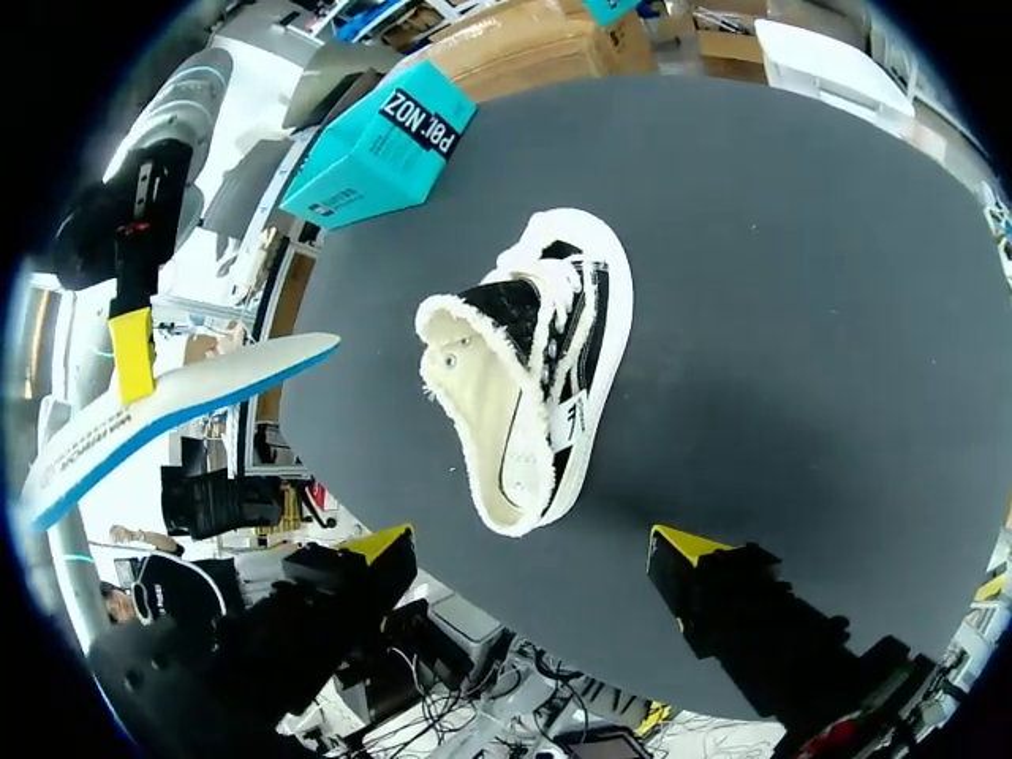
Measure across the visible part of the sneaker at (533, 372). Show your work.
Actual span ~ 14.8 cm
Edge pixels: (445, 409), (629, 332)
Apparent span = sqrt((629 - 445)**2 + (409 - 332)**2) = 199 px
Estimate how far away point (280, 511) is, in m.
1.429
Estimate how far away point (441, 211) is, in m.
0.382
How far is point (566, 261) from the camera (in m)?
0.211
